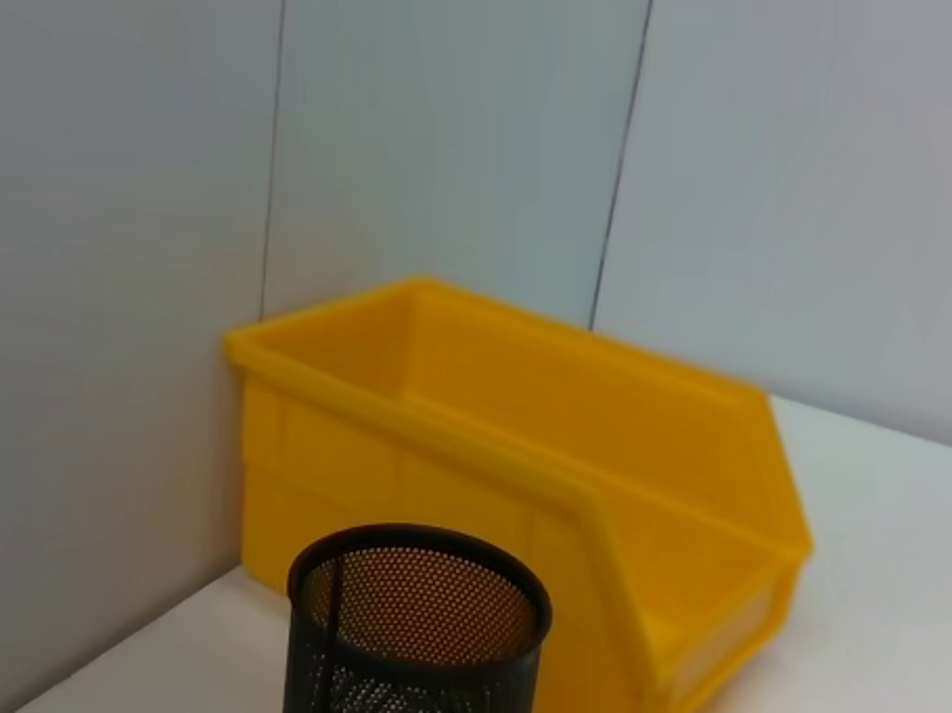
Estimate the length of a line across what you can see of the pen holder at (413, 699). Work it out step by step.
Real size ≈ 7.5 cm
Edge pixels: (285, 681), (532, 696)
Apparent size = √((532 − 285)² + (696 − 681)²) = 247 px
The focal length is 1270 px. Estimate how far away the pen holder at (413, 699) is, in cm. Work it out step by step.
Distance = focal length × real size / apparent size = 1270 × 7.5 / 247 = 38.6 cm
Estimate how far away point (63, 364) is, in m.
0.47
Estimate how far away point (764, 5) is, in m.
0.81
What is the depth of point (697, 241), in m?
0.88
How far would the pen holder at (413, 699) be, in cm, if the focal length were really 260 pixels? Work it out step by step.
Distance = focal length × real size / apparent size = 260 × 7.5 / 247 = 7.9 cm
